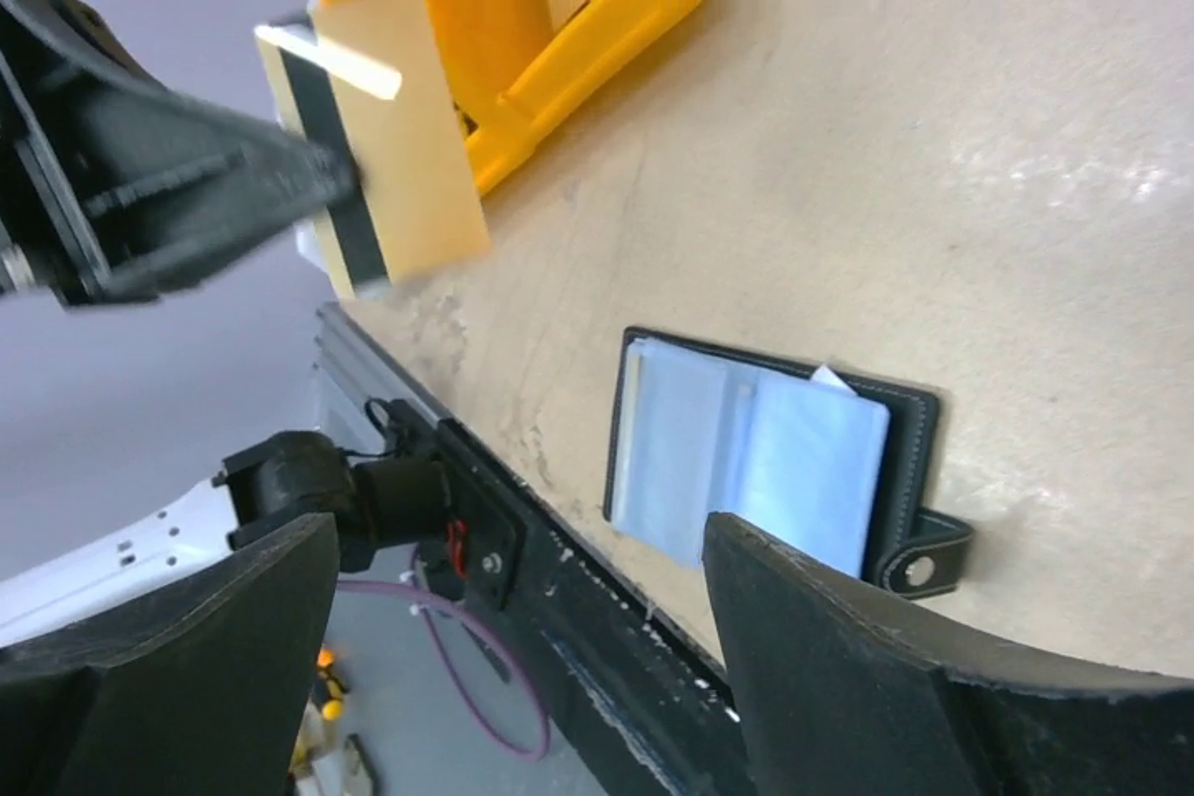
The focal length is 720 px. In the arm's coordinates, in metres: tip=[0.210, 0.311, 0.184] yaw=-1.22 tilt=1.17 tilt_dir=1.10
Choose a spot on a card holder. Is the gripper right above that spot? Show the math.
Card holder: pixel (919, 539)
Going straight down, the gripper lands at: (951, 465)
Offset right in the image ≈ 0.009 m (measured parallel to the ground, though from here the point appears left of the landing spot)
Offset up in the image ≈ -0.019 m
Image right, in the arm's axes = (cos(yaw), sin(yaw)) = (cos(-1.22), sin(-1.22)) = (0.344, -0.939)
Image up, in the arm's axes = (-sin(yaw), cos(yaw)) = (0.939, 0.344)
Move = offset right × image right + offset up × image up = 0.009 × (0.344, -0.939) + (-0.019) × (0.939, 0.344) = (-0.015, -0.015) m
New position = tip + move = (0.210, 0.311) + (-0.015, -0.015) = (0.195, 0.296) m
Length of the move = √((-0.015)² + (-0.015)²) = 0.021 m
Lined up (within 0.02 m)? 0.021 ≥ 0.02, so no
